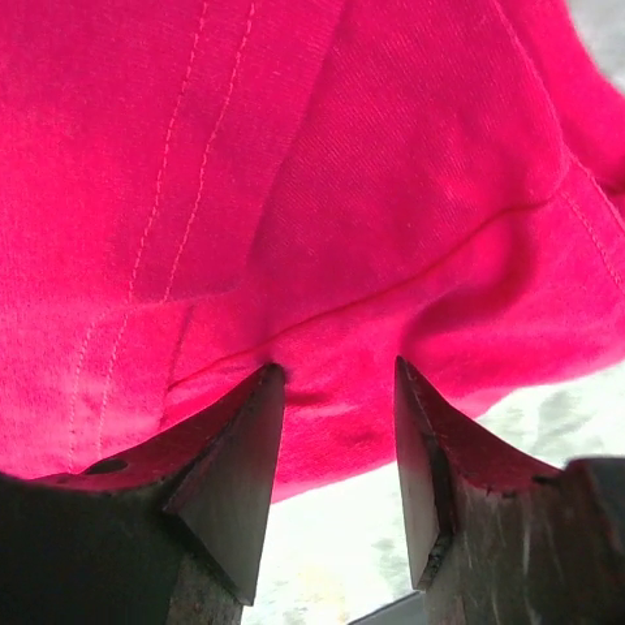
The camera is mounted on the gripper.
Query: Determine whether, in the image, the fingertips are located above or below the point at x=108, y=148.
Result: below
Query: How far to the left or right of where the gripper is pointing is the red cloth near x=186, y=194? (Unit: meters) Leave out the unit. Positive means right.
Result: -0.029
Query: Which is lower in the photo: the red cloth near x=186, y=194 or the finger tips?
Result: the finger tips
